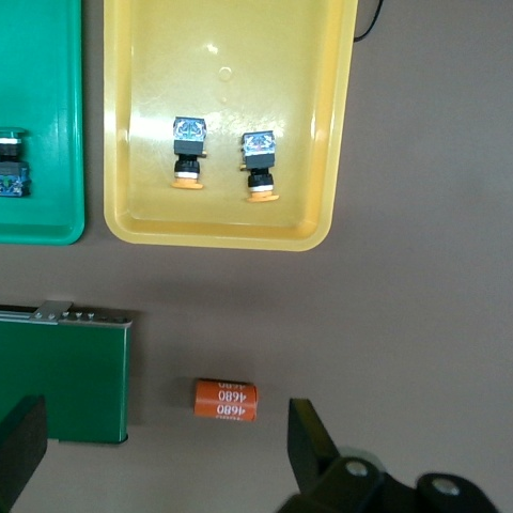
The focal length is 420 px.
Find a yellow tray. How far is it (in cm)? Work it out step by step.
Position in the image: (244, 64)
Endpoints: (105, 125), (342, 125)
Span in pixels = 342 − 105 = 237 px
Physical span ≈ 26.7 cm
Distance from the camera = focal length × physical span / span in pixels = 420 × 26.7 / 237 = 47.3 cm
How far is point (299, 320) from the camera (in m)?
0.537
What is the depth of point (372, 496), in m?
0.095
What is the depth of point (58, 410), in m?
0.490
